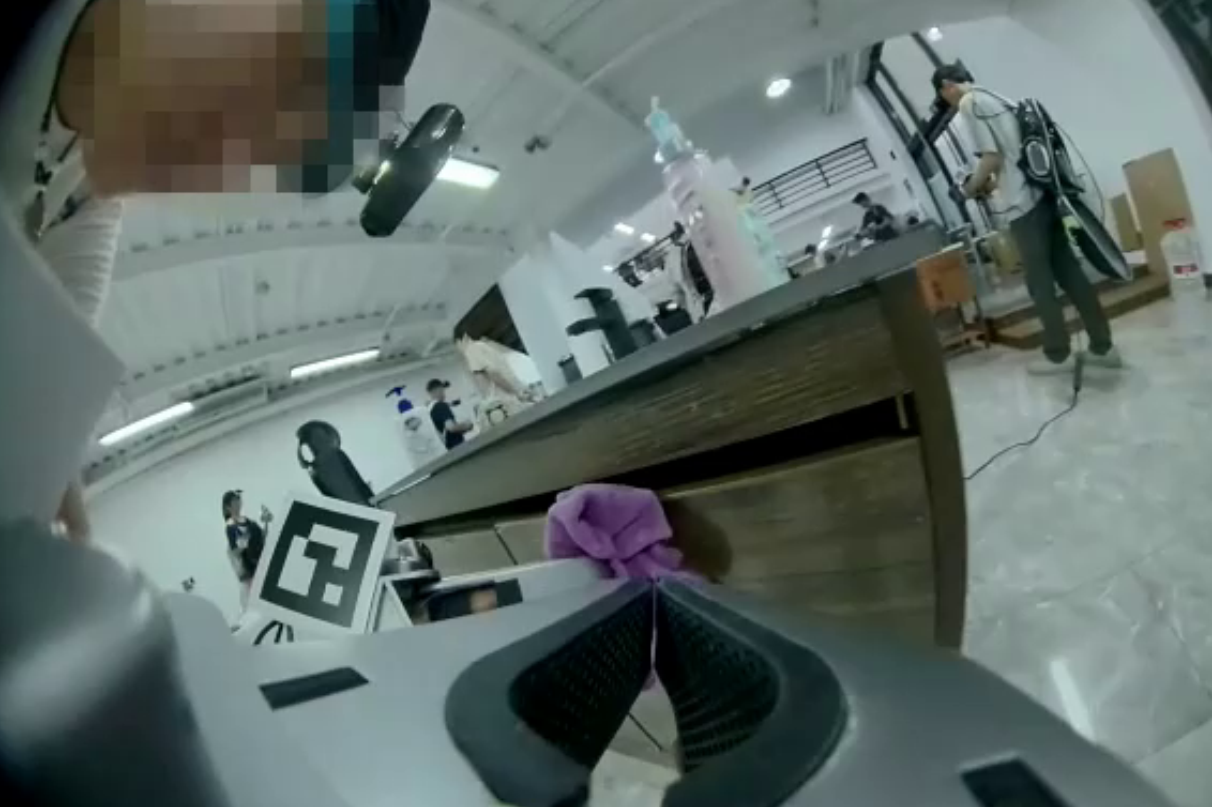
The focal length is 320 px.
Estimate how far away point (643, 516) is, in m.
0.195
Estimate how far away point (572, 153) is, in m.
2.407
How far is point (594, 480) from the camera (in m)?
0.232
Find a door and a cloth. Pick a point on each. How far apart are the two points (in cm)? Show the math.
Door: at (825, 516), depth ≈ 16.8 cm
Cloth: at (609, 525), depth ≈ 19.1 cm
Offset in the image plane ≈ 12.5 cm
Depth offset = 19.1 - 16.8 = 2.3 cm
Straight-line distance = sqrt(offset in the image plane^2 + depth offset^2) = sqrt(12.5^2 + 2.3^2) = 12.7 cm
